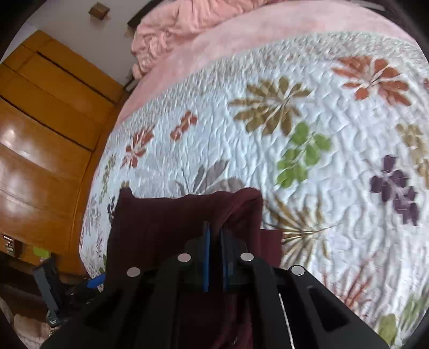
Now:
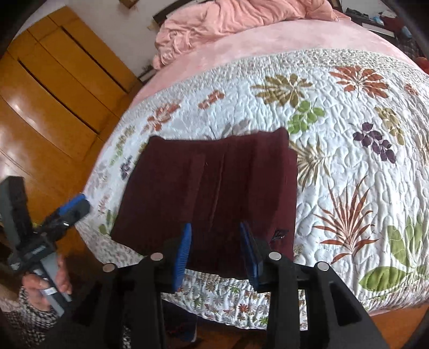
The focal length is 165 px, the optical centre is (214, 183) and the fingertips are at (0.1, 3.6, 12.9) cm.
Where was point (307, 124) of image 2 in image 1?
[305, 167]
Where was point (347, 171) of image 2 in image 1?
[353, 246]
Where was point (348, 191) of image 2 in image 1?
[347, 276]
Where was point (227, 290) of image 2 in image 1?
out of view
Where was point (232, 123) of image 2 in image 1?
[205, 166]
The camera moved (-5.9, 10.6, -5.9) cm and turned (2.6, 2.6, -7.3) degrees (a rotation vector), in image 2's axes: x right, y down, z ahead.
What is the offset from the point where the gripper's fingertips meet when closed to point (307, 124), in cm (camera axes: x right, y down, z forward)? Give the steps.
Match in image 1: (305, 167)
Lens distortion: too large to triangulate
Depth ≈ 24.0 cm
Right of the camera ≈ 16.2 cm
Down from the camera ≈ -10.3 cm
Offset = (right, down, depth) − fingertips = (16.2, -10.3, 24.0) − (0.1, 3.6, 12.9) = (16.1, -13.9, 11.1) cm
Between the fingers? no
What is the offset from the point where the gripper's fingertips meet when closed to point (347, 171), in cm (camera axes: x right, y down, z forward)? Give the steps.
Match in image 1: (353, 246)
Lens distortion: too large to triangulate
Depth ≈ 17.6 cm
Right of the camera ≈ 18.8 cm
Down from the camera ≈ -1.7 cm
Offset = (right, down, depth) − fingertips = (18.8, -1.7, 17.6) − (0.1, 3.6, 12.9) = (18.7, -5.3, 4.7) cm
Between the fingers? no
